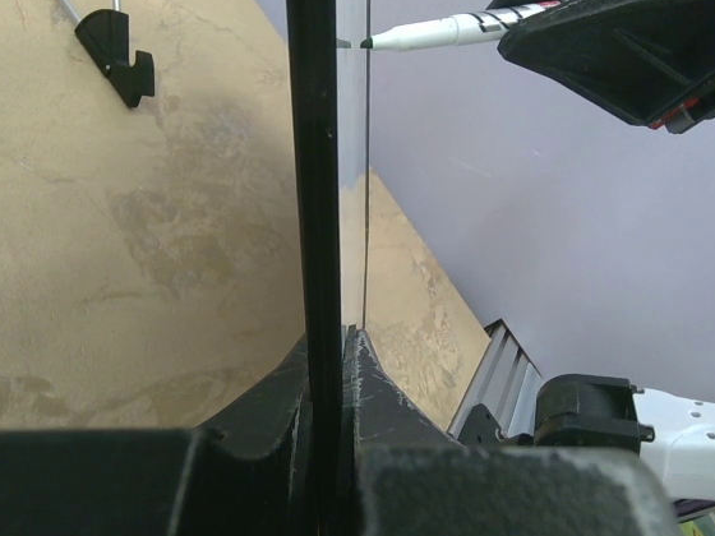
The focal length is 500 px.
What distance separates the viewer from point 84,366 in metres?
0.250

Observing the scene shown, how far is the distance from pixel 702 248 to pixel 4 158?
0.646 m

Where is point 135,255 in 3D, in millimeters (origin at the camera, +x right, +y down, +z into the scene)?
(-137, -8, 308)

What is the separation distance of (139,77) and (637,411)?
0.431 m

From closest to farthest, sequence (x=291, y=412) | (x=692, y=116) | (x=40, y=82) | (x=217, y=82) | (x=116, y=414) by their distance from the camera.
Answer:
(x=291, y=412)
(x=692, y=116)
(x=116, y=414)
(x=40, y=82)
(x=217, y=82)

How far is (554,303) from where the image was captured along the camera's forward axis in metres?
0.636

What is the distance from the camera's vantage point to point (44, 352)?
239 millimetres

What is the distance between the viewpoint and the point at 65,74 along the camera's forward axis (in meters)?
0.342

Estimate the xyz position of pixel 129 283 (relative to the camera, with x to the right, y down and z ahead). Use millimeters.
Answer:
(-135, 9, 295)

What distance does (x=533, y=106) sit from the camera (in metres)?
0.582

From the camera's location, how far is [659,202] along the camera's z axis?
555mm

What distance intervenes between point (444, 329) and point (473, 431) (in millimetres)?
123

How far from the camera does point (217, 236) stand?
369 millimetres

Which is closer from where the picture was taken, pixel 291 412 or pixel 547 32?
pixel 291 412

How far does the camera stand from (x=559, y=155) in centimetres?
58.5

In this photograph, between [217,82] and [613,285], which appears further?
[613,285]

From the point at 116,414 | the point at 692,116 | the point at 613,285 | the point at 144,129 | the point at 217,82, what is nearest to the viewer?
the point at 692,116

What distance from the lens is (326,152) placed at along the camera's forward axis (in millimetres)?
68

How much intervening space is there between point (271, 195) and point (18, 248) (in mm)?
221

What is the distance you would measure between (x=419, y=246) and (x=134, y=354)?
1.336 ft

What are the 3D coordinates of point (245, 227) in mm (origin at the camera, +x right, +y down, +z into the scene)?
(-89, -32, 399)

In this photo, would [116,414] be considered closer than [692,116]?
No

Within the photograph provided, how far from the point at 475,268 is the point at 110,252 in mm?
480
